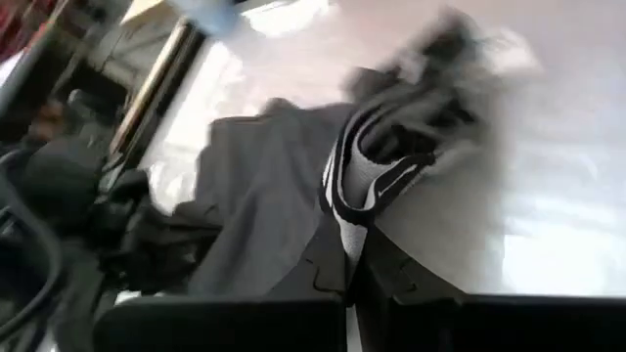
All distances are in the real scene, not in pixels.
How far would I have to move to get from the spot at pixel [605, 42] to the spot at pixel [150, 93] in a straight line? No need to be exact. Spell it out.
Five hundred fifty-two millimetres
Compared to the spot at pixel [557, 102], how much farther from the lens is the spot at pixel [151, 142]? No need to be exact. Spell it out.
Three hundred fifty-nine millimetres
Measure how far the spot at pixel [557, 102] and the spot at pixel [583, 171] are from each other. No need to be exact. Spell it out.
Forty-two millimetres
What's the as-the-crow-flies distance from the spot at pixel [151, 142] to the spot at pixel [233, 32]? No need to be exact. Spell it out.
Two hundred twenty-five millimetres
Which is at less depth: the spot at pixel [583, 171] or the spot at pixel [150, 93]?
The spot at pixel [583, 171]
Estimate depth: the spot at pixel [294, 194]. No need to be exact. Spell it out.
Two hundred fifty-one millimetres
Give me the range from the camera to the spot at pixel [233, 32]. No need to be exact. Spell it out.
Four hundred ninety-three millimetres
